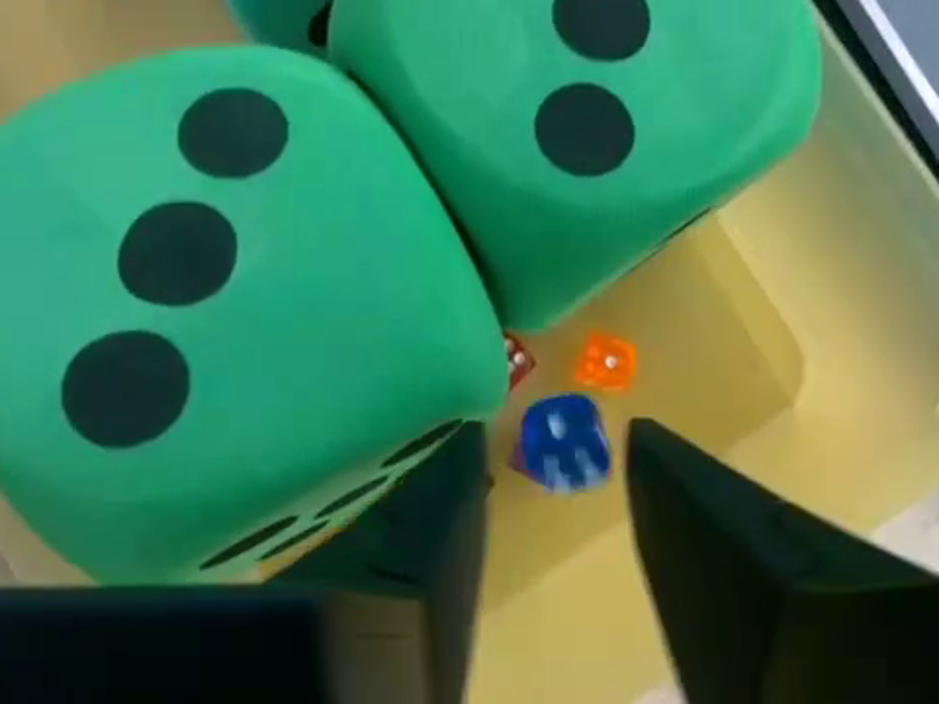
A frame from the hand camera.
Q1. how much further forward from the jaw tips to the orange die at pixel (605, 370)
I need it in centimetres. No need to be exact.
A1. ~8 centimeters

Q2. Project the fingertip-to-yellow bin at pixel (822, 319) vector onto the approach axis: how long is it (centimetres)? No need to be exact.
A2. ~9 centimeters

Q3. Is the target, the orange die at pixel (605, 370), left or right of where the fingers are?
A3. right

